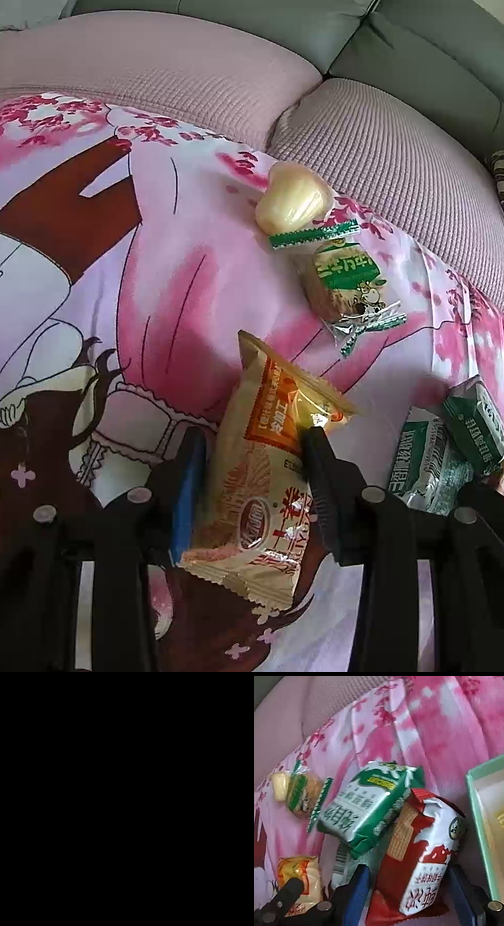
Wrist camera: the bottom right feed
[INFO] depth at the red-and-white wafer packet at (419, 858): 9.7 cm.
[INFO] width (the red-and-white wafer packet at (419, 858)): 3.6 cm.
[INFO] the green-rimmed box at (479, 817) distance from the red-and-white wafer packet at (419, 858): 4.0 cm.
